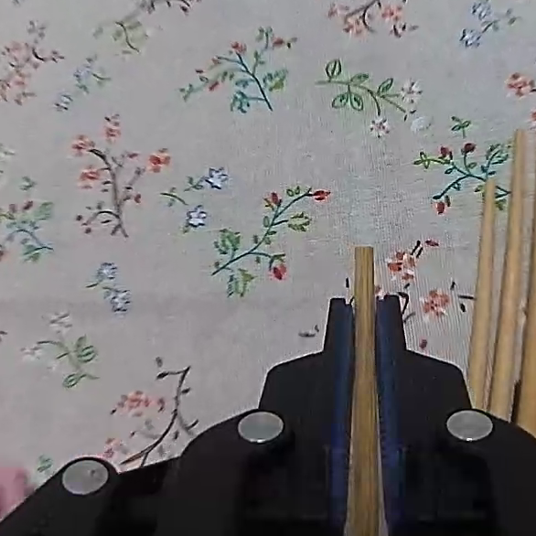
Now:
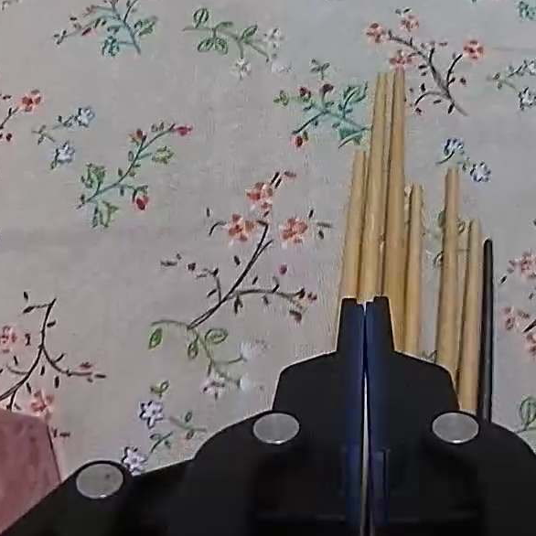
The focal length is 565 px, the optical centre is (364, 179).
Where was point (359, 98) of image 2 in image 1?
[502, 158]
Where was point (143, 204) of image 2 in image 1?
[280, 273]
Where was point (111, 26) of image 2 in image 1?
[239, 79]
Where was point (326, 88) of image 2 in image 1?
[467, 148]
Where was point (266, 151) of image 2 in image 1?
[407, 218]
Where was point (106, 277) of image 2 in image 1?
[242, 347]
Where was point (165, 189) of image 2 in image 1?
[302, 258]
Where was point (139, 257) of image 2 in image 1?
[277, 328]
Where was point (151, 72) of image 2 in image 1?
[284, 131]
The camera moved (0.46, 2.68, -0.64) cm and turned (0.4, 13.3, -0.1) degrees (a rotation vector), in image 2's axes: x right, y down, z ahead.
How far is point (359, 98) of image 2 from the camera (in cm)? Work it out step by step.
In image 1: (502, 158)
Lens distortion: small
Without the rotation = (502, 158) rotated by (-0.4, -13.3, 0.1) degrees = (368, 163)
Disparity in y = 163 − 98 = 65 px
Pixels from centre = 163 − 179 = -16 px
Depth = (focal length × move down − pixels from centre × move ahead) / disparity = (565 × 2.68 − (-16) × (-0.64)) / 65 = (1514.2 − 10.24) / 65 = 1503.96 / 65 = 23.1 cm
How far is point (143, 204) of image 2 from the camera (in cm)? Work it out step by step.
In image 1: (280, 273)
Lens distortion: too large to triangulate
Estimated depth ≈ 20.0 cm
